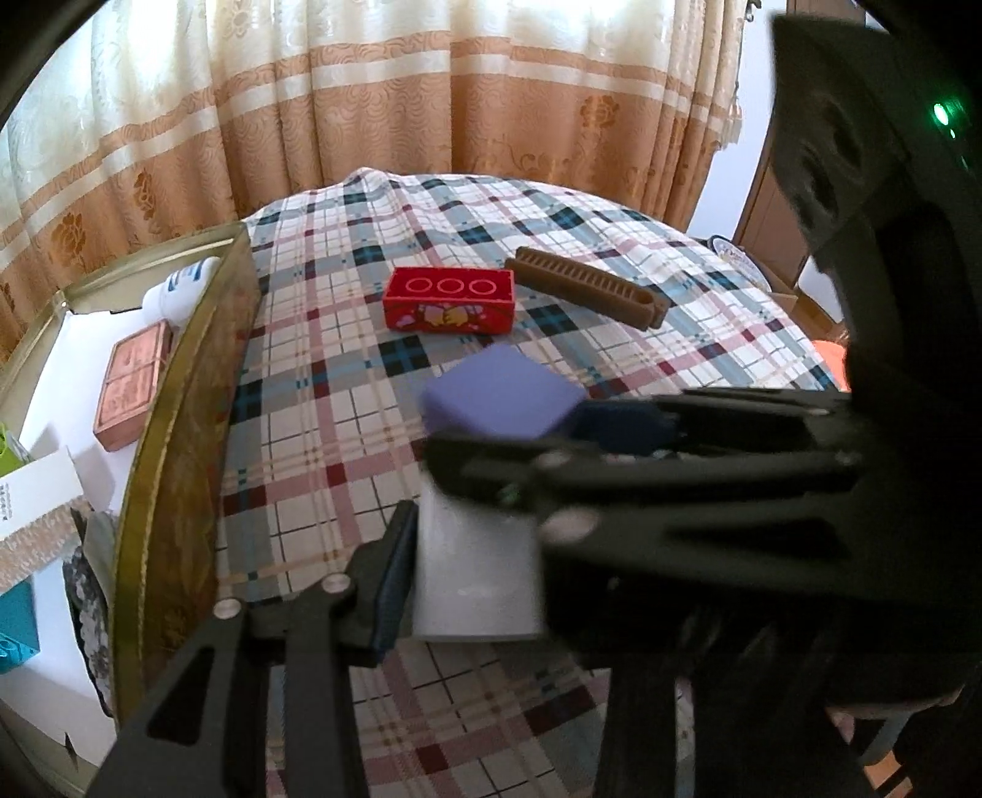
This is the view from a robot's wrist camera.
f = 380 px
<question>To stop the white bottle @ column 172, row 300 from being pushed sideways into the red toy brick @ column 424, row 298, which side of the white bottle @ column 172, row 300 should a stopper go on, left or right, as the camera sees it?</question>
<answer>right</answer>
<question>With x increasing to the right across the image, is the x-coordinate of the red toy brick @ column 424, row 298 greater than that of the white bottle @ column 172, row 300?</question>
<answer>yes</answer>
